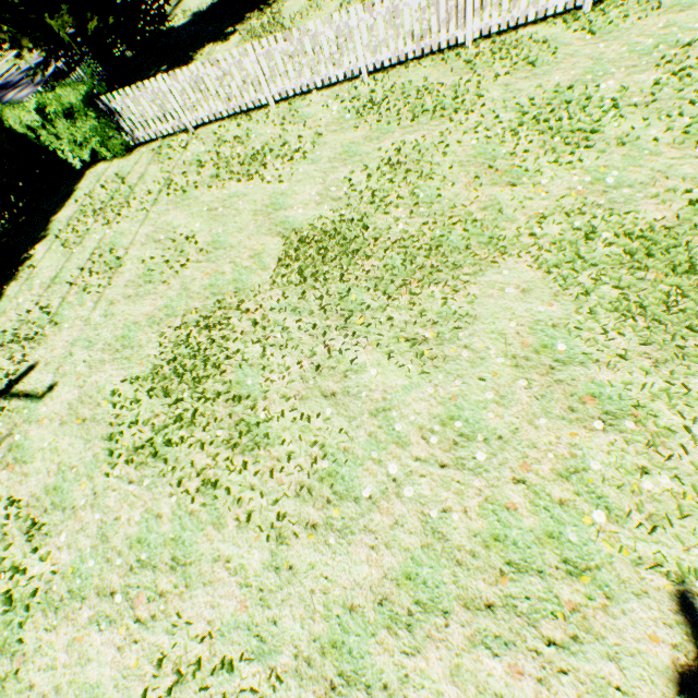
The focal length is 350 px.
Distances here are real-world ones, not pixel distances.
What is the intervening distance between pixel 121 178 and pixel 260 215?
559 cm

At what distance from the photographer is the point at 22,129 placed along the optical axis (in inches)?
372

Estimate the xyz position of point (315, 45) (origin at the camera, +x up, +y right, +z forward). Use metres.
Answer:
(7.16, -0.78, 8.23)

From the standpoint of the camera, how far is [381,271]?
5363 millimetres

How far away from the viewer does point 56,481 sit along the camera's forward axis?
4922 mm

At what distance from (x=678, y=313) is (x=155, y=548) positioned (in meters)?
6.52

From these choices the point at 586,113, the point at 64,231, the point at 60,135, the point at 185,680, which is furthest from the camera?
the point at 60,135

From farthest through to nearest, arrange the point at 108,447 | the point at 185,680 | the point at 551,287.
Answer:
the point at 108,447 → the point at 551,287 → the point at 185,680

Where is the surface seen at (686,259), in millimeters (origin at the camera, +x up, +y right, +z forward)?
(1063, 3990, 4125)

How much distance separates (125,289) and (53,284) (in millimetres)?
2275

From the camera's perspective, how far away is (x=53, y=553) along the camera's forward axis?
4363mm

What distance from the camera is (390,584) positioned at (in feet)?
10.8

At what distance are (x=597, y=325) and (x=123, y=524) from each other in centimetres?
618

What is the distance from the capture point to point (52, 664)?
12.2 feet

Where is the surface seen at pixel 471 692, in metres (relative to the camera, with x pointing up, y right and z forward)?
(-2.74, 0.98, 2.79)

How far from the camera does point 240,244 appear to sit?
21.8 ft

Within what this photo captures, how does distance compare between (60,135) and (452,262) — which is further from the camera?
(60,135)

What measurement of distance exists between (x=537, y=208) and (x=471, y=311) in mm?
2077

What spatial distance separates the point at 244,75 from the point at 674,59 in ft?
29.2

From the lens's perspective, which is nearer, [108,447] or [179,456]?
[179,456]

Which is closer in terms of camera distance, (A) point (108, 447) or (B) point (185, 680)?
(B) point (185, 680)

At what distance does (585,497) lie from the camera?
3248 mm

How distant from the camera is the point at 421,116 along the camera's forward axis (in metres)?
7.30
